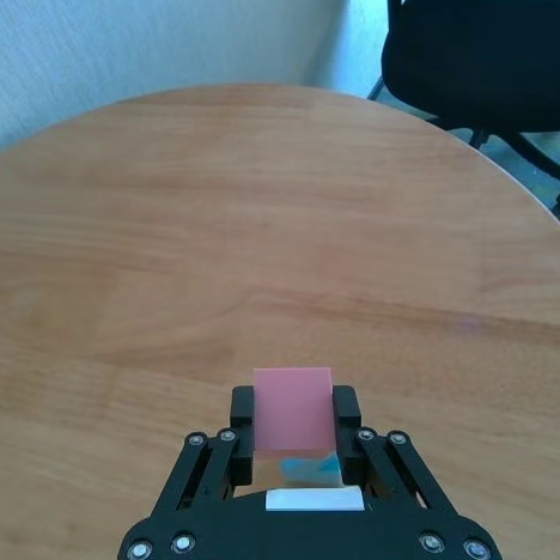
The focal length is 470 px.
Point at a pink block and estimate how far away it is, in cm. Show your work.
Location: (292, 397)
Endpoints: (292, 369), (294, 453)
Size in pixels = √((294 − 292)² + (453 − 369)²) = 84 px
Real size ≈ 3.2 cm
Depth = focal length × real size / size in pixels = 470 × 3.2 / 84 = 17.9 cm
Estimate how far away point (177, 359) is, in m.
0.309
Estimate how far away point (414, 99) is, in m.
1.031
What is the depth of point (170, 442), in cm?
27.9
